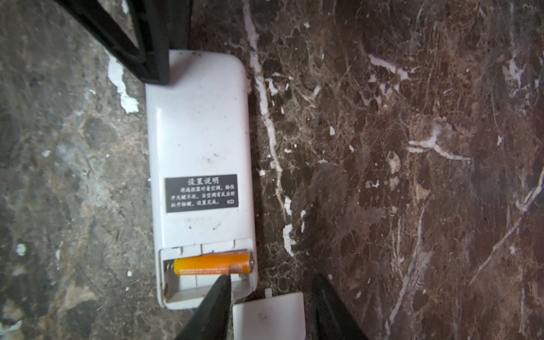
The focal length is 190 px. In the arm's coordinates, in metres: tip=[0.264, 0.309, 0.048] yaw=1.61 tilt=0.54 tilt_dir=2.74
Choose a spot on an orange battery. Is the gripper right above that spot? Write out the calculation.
Orange battery: at (233, 262)
Where the gripper would land: (258, 266)
Offset right in the image: about -0.016 m
Offset up in the image: about 0.007 m
Image right, in the arm's axes = (cos(yaw), sin(yaw)) = (cos(1.61), sin(1.61)) = (-0.039, 0.999)
Image up, in the arm's axes = (-sin(yaw), cos(yaw)) = (-0.999, -0.039)
Move = offset right * image right + offset up * image up = -0.016 * (-0.039, 0.999) + 0.007 * (-0.999, -0.039) = (-0.006, -0.016) m
Goal = tip + move = (0.264, 0.309) + (-0.006, -0.016) = (0.258, 0.293) m
Length of the move = sqrt((-0.006)^2 + (-0.016)^2) = 0.017 m
Lined up (within 0.02 m)? 0.017 < 0.02, so yes
